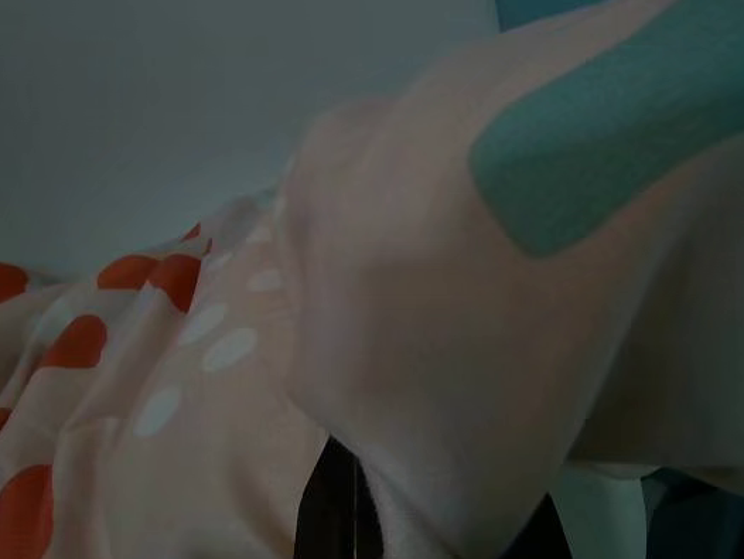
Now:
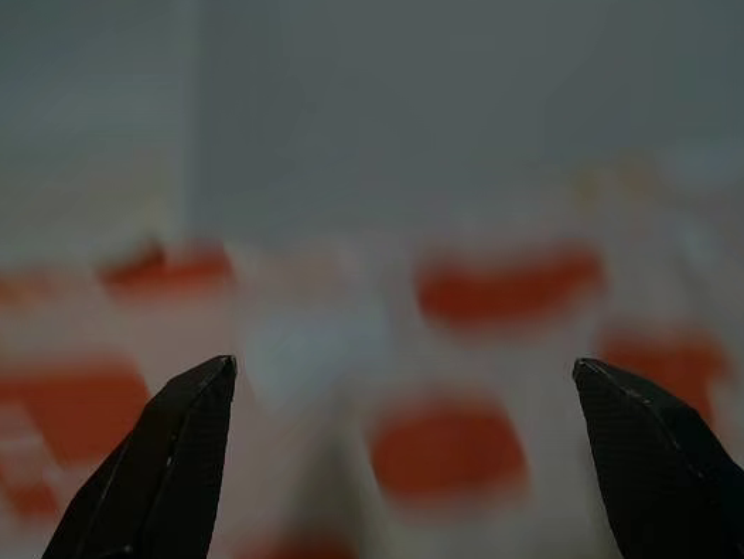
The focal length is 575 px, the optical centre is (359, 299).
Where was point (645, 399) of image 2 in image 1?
on the gripper
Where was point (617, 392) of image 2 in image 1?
on the gripper
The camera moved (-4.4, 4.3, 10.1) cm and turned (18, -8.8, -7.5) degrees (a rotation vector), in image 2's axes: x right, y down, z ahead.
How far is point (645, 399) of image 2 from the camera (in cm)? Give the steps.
Match in image 1: it moves with the camera, so can't triangulate
Estimated depth: about 8.6 cm
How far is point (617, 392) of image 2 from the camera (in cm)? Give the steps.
Match in image 1: it moves with the camera, so can't triangulate
Estimated depth: about 9.2 cm
